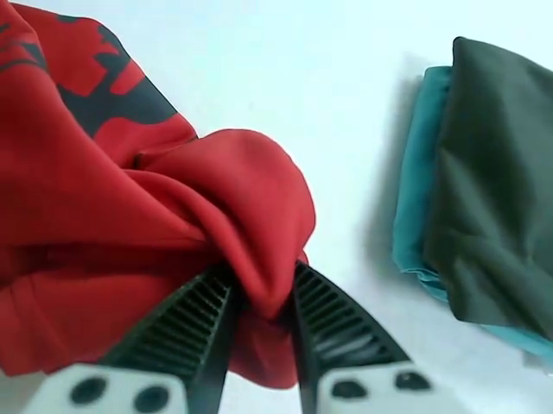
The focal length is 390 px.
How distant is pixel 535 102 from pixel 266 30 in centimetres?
15.0

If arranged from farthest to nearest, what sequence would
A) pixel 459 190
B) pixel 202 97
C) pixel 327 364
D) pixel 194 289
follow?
pixel 202 97 > pixel 459 190 > pixel 194 289 > pixel 327 364

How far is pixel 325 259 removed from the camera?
188mm

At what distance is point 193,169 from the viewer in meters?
0.12

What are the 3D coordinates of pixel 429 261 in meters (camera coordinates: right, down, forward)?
(0.060, 0.023, 0.163)

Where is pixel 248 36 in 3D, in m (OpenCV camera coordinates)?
(-0.021, -0.099, 0.227)

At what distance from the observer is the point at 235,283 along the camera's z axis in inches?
4.60

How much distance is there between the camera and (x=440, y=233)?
0.539ft

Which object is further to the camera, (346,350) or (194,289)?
(194,289)

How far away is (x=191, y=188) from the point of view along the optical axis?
12.5 cm

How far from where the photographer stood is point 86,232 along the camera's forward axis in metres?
0.12

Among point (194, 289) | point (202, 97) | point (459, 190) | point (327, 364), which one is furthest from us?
point (202, 97)

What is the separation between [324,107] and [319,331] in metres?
0.15

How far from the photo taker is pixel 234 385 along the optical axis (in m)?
0.16

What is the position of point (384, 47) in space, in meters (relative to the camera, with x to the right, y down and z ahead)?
(0.063, -0.101, 0.248)

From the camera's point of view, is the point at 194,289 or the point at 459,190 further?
the point at 459,190

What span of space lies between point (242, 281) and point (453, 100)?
152mm

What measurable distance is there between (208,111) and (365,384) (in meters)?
0.16

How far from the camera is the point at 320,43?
237 mm

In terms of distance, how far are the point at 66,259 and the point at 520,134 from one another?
19.3 cm

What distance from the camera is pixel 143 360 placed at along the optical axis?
8.3cm

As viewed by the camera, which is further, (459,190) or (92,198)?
(459,190)

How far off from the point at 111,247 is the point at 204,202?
3.4cm
